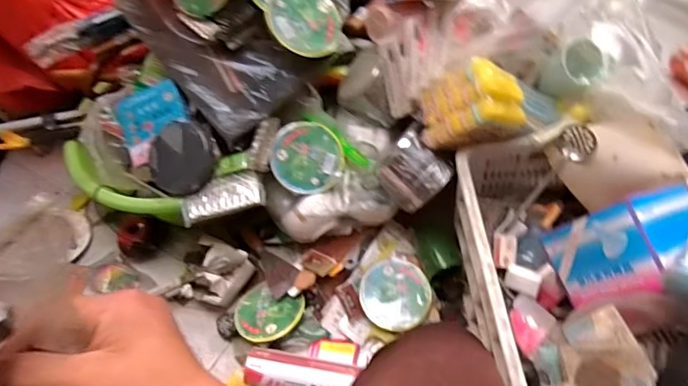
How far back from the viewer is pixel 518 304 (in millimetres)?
744

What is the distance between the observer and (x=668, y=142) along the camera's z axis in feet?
2.375

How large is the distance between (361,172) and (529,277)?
37.0 centimetres

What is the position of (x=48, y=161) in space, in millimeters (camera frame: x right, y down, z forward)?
(-793, -86, 1353)

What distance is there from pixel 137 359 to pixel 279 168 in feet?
2.163

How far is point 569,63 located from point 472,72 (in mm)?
209

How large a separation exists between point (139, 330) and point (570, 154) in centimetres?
72.1

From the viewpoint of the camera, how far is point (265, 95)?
923 mm

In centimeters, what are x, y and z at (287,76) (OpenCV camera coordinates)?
(-10.5, -22.1, 90.4)

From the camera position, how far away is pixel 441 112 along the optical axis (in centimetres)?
78.8

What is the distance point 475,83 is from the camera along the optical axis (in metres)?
0.733

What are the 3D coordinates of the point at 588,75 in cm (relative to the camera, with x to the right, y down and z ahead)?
(44.0, -21.2, 80.9)

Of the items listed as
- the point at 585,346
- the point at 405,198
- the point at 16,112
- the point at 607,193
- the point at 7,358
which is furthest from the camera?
the point at 16,112

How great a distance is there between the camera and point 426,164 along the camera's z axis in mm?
834

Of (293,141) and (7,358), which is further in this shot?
(293,141)

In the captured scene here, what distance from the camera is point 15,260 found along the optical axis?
0.253m

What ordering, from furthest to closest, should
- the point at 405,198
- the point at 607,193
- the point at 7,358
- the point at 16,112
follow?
the point at 16,112, the point at 405,198, the point at 607,193, the point at 7,358

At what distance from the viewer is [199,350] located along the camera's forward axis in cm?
95.8

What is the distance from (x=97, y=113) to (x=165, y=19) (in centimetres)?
25.2

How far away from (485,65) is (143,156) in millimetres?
689

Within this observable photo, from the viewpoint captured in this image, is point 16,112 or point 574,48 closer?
point 574,48

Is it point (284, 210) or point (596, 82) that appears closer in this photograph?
point (596, 82)

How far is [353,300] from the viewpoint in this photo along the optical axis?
92.5cm
